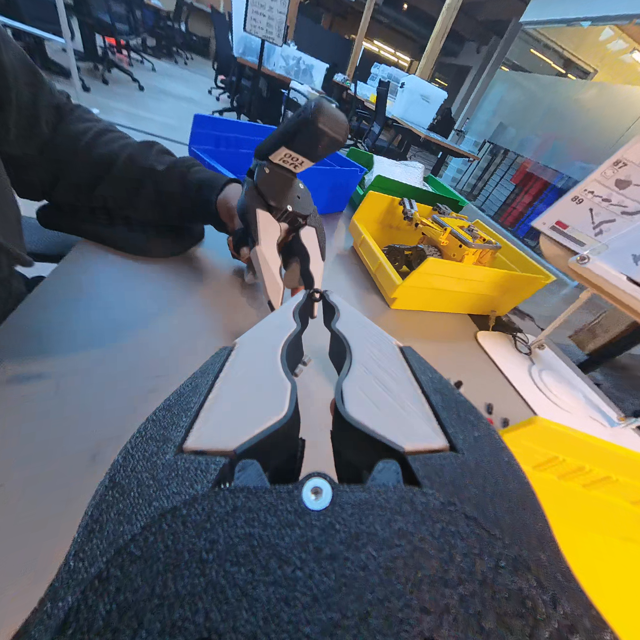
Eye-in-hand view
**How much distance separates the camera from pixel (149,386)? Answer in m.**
0.22 metres

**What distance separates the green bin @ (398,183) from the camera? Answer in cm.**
62 centimetres

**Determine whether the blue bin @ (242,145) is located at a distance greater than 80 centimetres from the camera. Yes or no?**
no

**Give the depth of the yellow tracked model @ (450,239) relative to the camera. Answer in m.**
0.41 metres

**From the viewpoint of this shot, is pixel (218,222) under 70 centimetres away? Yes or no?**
yes

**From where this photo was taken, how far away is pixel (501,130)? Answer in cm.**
457 centimetres

